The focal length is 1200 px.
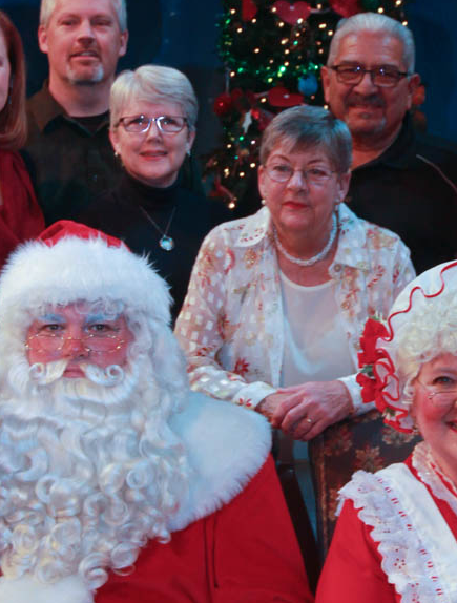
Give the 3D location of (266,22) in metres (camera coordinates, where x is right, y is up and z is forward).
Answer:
(0.16, 1.15, 4.91)

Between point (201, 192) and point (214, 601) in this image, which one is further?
point (201, 192)

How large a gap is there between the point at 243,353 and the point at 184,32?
3224 mm

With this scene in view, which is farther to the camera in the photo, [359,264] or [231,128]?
[231,128]

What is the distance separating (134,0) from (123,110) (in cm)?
259

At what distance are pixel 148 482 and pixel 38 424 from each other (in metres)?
0.27

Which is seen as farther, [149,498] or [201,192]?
[201,192]

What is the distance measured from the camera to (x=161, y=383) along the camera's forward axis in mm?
2681

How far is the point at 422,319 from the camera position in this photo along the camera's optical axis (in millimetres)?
2338

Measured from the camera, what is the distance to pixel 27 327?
263 cm

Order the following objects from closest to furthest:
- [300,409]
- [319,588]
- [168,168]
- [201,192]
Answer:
1. [319,588]
2. [300,409]
3. [168,168]
4. [201,192]

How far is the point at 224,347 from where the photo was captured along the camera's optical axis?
3212 millimetres

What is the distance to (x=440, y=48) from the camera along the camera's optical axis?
5.92 m

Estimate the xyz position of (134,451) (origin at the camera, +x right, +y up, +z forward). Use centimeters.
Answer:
(-20, -32, 259)

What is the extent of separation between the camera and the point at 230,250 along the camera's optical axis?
10.5ft

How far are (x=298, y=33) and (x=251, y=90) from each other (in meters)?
0.32

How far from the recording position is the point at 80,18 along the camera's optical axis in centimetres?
421

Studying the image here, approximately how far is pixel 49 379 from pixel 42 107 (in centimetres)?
229

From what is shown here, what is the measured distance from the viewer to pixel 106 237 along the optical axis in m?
2.79

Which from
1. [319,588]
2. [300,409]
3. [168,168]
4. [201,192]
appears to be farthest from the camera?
[201,192]

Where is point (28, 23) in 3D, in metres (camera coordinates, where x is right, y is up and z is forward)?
(-0.98, 1.37, 5.92)

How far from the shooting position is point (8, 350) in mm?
2665

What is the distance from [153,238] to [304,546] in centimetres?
116
